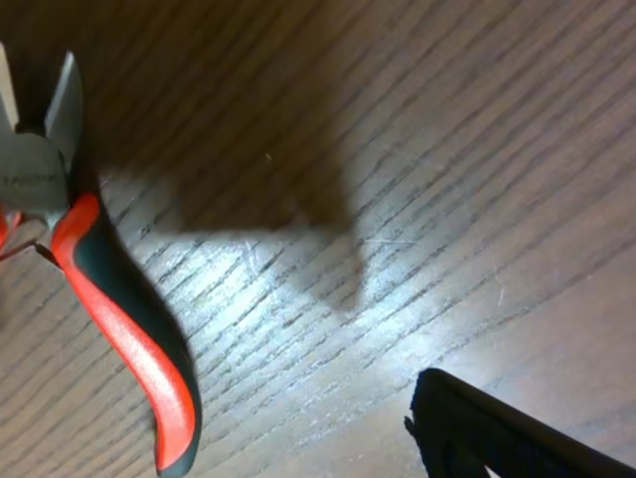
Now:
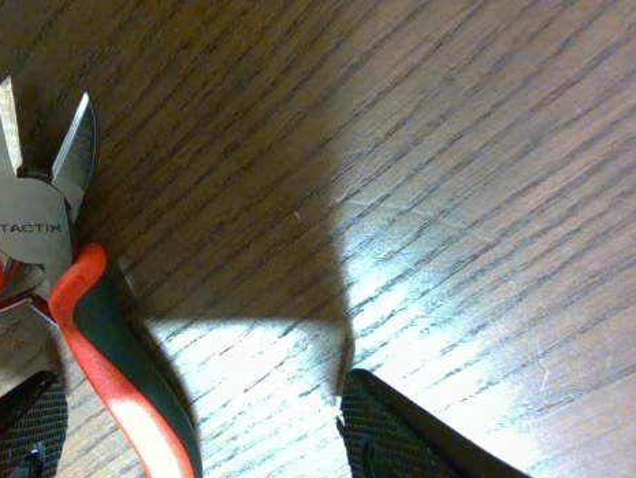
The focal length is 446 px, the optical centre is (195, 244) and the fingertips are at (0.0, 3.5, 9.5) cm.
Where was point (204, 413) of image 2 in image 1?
[199, 349]
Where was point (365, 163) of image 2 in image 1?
[325, 104]
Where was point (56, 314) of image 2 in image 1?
[60, 256]
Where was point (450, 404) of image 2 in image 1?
[420, 324]
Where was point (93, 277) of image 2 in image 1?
[88, 223]
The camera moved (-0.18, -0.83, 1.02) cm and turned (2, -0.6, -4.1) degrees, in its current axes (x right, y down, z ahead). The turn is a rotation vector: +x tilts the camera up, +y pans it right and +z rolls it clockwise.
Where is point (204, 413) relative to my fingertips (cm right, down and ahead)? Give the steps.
In image 1: (199, 349)
Lens distortion: small
Corrected for the turn = (199, 349) rotated by (-2, 0.6, 4.1) degrees = (196, 366)
Shift in y = 366 - 413 = -47 px
Pixels from centre = 366 - 244 = 122 px
Depth = (focal length * move down - pixels from centre * move ahead) / shift = (446 * (-0.83) - 122 * 1.02) / (-47) = (-370.18 - 124.44) / (-47) = -494.62 / (-47) = 10.5 cm
Right of the camera = (x - centre x) * depth / focal length = (204 - 195) * 10.5 / 446 = 0.2 cm
Down from the camera = (y - centre y) * depth / focal length = (413 - 244) * 10.5 / 446 = 4.0 cm
Offset = (right, down, depth) - fingertips = (0.2, 4.0, 10.5) - (0.0, 3.5, 9.5) = (0.2, 0.5, 1.0) cm
If I closed now, would that point be between the fingertips? maybe
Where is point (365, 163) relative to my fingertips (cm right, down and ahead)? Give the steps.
In image 1: (325, 104)
Lens distortion: small
Corrected for the turn = (325, 104) rotated by (-2, 0.6, 4.1) degrees = (338, 130)
Shift in y = 130 - 163 = -33 px
Pixels from centre = 130 - 244 = -114 px
Depth = (focal length * move down - pixels from centre * move ahead) / shift = (446 * (-0.83) - (-114) * 1.02) / (-33) = (-370.18 - (-116.28)) / (-33) = -253.9 / (-33) = 7.7 cm
Right of the camera = (x - centre x) * depth / focal length = (365 - 195) * 7.7 / 446 = 2.9 cm
Down from the camera = (y - centre y) * depth / focal length = (163 - 244) * 7.7 / 446 = -1.4 cm
Offset = (right, down, depth) - fingertips = (2.9, -1.4, 7.7) - (0.0, 3.5, 9.5) = (2.9, -4.9, -1.8) cm
If I closed now, would that point be between the fingertips? no
